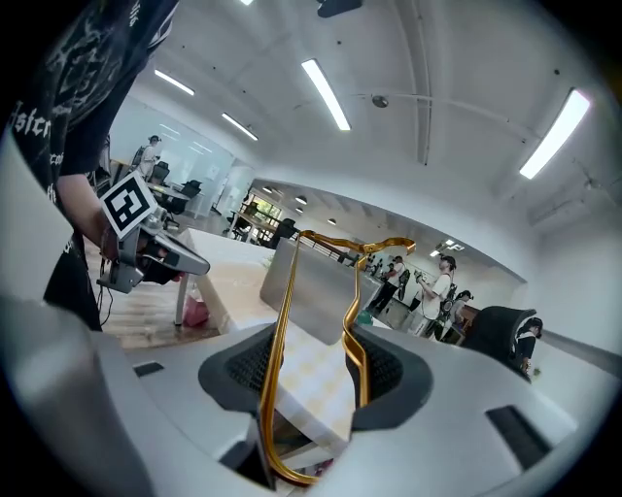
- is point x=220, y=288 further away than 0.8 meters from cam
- No
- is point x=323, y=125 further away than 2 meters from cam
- Yes
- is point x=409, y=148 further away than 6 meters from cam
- No
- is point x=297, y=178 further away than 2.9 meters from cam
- Yes
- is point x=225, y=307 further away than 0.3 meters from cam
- Yes
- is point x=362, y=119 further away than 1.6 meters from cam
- Yes
